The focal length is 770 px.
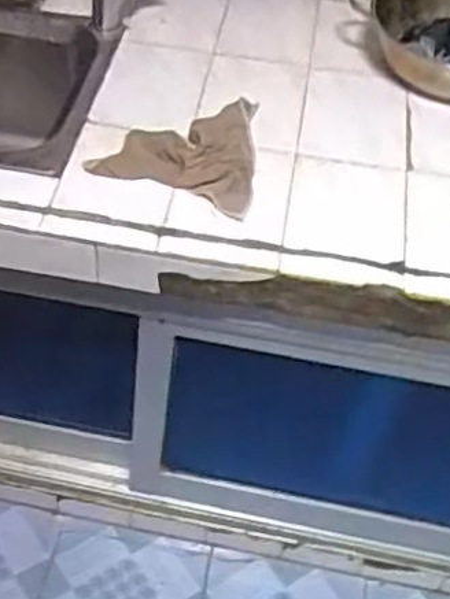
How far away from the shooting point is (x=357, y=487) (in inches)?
50.02

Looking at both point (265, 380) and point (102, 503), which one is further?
point (102, 503)

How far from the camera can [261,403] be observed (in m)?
1.166

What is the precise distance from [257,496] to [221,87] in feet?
2.214

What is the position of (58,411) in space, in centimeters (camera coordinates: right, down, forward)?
(-29.8, 20.1, 133.3)

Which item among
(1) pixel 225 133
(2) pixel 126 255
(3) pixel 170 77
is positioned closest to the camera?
(2) pixel 126 255

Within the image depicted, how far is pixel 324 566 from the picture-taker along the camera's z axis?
4.593ft

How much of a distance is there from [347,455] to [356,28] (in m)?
0.672

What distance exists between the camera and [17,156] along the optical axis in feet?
3.389

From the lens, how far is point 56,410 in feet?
4.378

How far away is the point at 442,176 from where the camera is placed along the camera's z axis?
107.3cm

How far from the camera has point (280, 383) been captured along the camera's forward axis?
3.678 ft

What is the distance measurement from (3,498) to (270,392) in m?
0.631

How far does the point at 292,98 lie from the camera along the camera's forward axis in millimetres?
1157

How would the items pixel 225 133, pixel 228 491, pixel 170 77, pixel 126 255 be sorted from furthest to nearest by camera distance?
pixel 228 491 → pixel 170 77 → pixel 225 133 → pixel 126 255

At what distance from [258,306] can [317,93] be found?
14.44 inches

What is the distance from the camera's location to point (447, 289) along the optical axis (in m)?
0.939

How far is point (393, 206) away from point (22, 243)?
0.469 m

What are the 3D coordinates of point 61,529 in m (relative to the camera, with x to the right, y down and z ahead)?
(-0.314, 0.442, 1.404)

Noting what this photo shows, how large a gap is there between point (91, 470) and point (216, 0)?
83.4 centimetres

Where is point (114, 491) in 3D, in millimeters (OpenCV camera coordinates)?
(-205, 357, 1380)

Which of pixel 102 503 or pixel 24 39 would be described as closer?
pixel 24 39
